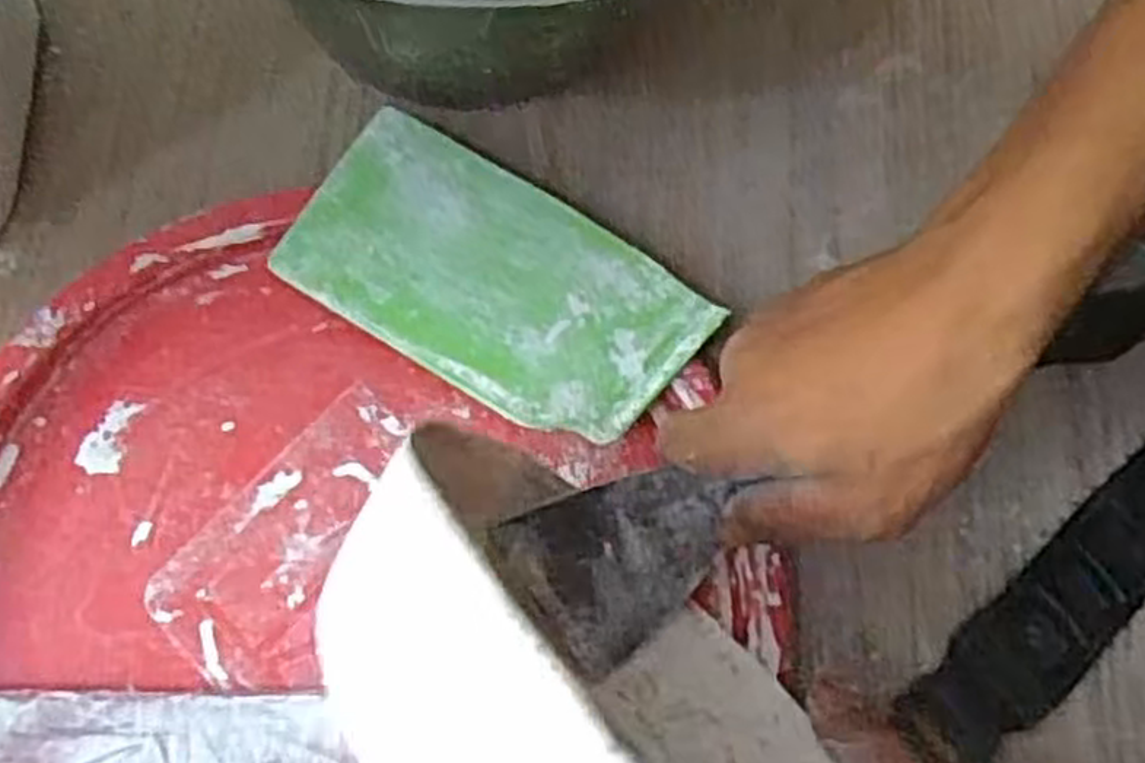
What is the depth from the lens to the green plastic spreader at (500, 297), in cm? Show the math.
Opposite edges: (323, 181), (663, 393)
Physical span across the view: about 14.7 cm
Span in pixels = sqrt((663 - 323)^2 + (393 - 181)^2) = 401 px
Focal length: about 1090 px
Depth = focal length * physical span / span in pixels = 1090 * 14.7 / 401 = 40.0 cm
